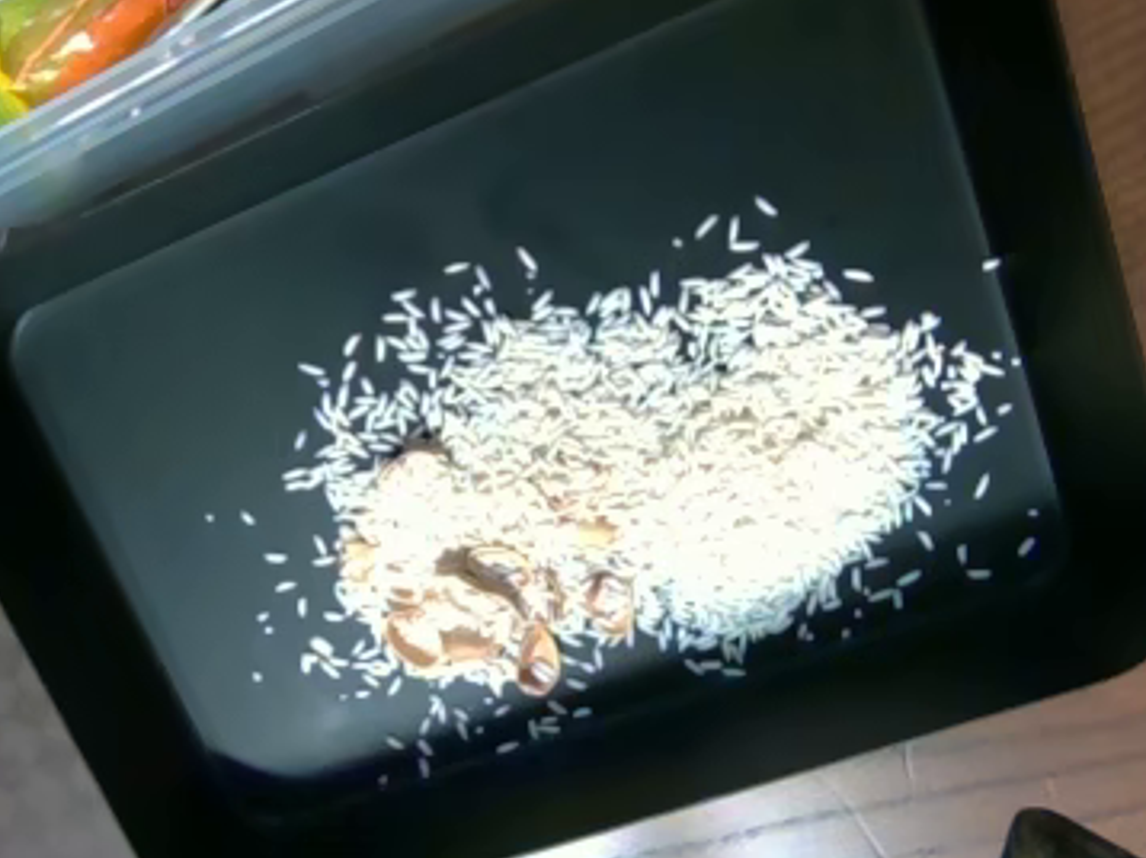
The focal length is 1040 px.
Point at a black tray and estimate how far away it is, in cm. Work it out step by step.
Location: (837, 78)
Opposite edges: (429, 51), (657, 811)
Size in the image = √((657 - 429)² + (811 - 51)²) = 793 px
Actual size ≈ 20.3 cm
Distance = focal length · actual size / size in the image = 1040 · 20.3 / 793 = 26.6 cm
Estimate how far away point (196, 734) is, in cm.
31.1
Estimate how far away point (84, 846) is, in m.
0.33
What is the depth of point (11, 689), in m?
0.31
